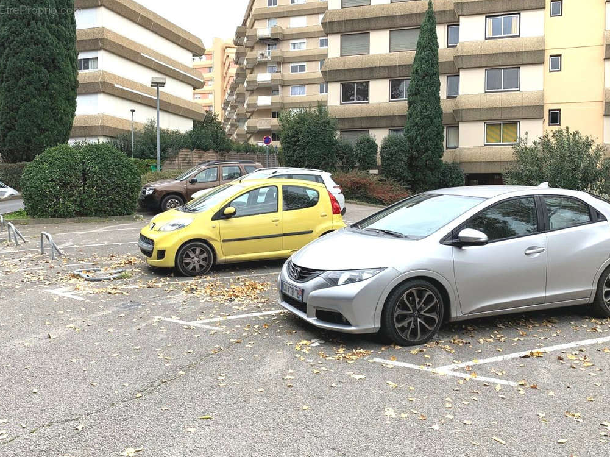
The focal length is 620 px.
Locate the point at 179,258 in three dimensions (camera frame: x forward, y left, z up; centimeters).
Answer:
(969, 197, -47)

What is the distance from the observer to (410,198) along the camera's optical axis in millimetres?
7671

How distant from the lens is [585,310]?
24.3ft

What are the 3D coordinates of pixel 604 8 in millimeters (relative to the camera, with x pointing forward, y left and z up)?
(31417, -15117, 11077)

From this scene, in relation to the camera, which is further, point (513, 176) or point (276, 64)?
point (276, 64)

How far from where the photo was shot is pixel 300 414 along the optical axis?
4409 millimetres

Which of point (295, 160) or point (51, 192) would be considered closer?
point (51, 192)

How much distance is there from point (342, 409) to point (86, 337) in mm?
3197

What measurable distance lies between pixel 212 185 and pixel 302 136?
11335mm

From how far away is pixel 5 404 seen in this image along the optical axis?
15.0ft

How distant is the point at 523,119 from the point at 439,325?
1150 inches

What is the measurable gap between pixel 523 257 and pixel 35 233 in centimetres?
1315

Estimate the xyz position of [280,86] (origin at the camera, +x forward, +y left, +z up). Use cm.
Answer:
(6634, 261, 1515)

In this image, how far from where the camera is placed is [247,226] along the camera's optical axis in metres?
10.0

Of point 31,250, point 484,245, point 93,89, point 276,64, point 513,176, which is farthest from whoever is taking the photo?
point 276,64

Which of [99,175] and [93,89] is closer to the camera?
[99,175]

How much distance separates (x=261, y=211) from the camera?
1013cm

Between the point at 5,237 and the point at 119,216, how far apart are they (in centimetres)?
407

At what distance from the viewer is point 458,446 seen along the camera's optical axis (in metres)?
3.92

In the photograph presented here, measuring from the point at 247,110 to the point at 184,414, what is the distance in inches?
2600

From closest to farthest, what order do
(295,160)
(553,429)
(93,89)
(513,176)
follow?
(553,429)
(513,176)
(295,160)
(93,89)

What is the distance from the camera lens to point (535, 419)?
14.3 feet

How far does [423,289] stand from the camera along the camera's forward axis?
6.05 metres
